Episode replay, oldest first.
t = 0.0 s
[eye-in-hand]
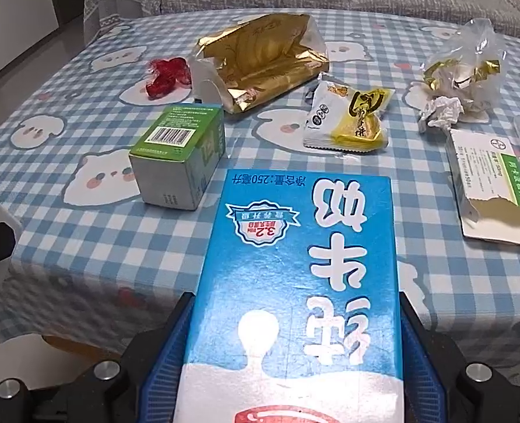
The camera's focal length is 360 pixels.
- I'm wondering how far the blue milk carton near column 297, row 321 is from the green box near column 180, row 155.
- ~16.7 centimetres.
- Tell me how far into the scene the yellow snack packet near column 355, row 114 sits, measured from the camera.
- ~32.7 centimetres.
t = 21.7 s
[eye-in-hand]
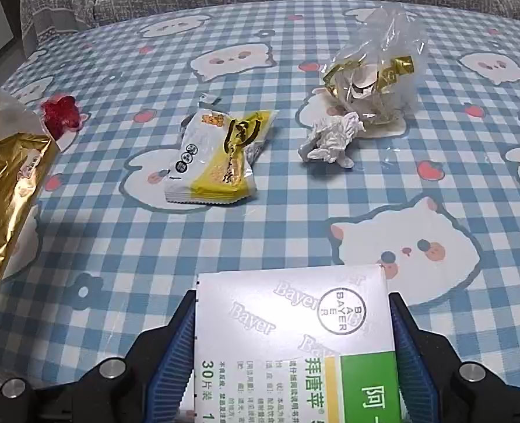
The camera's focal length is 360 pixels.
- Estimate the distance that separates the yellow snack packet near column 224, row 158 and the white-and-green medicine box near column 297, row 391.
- ~22.8 centimetres.
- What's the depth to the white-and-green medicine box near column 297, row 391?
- ~9.1 centimetres.
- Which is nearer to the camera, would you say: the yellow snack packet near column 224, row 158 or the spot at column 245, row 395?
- The spot at column 245, row 395.
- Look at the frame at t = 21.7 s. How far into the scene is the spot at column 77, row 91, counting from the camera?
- ~42.8 centimetres.
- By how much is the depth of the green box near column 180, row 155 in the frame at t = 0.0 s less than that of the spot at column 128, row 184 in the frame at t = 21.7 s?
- 5.8 centimetres.
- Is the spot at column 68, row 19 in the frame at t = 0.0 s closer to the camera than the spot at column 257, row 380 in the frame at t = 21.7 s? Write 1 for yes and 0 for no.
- 0
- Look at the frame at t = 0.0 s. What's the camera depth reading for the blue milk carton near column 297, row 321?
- ~10.0 centimetres.
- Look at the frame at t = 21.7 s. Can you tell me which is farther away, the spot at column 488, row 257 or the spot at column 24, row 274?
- The spot at column 24, row 274.
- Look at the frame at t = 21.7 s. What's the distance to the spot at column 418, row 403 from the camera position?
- ~7.2 centimetres.
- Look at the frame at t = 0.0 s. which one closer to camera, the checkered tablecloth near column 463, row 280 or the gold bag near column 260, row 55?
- The checkered tablecloth.
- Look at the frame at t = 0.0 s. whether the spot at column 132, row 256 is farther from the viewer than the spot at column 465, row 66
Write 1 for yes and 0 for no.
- 0
